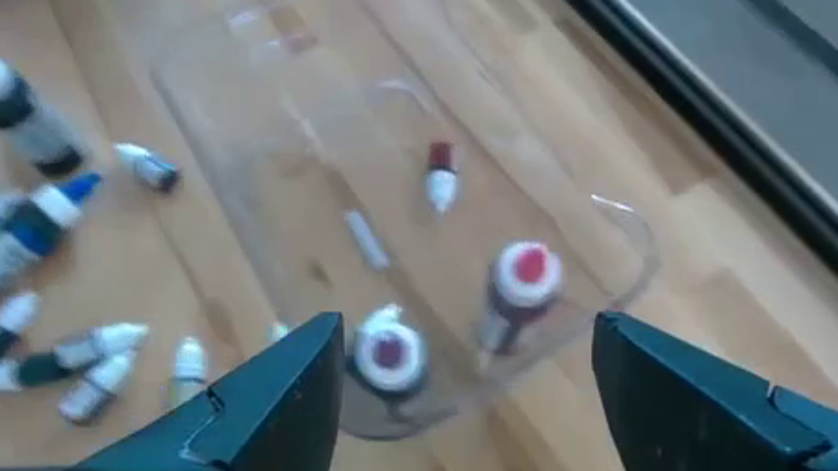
Compared with the spot now at the image centre, does the white cap seen at x=13, y=316 slip out of the picture earlier or later when the camera turns left?
Later

If this photo were mirrored horizontally, on which side of the white cap seen at x=13, y=316 would the gripper appear, left or right?
Left

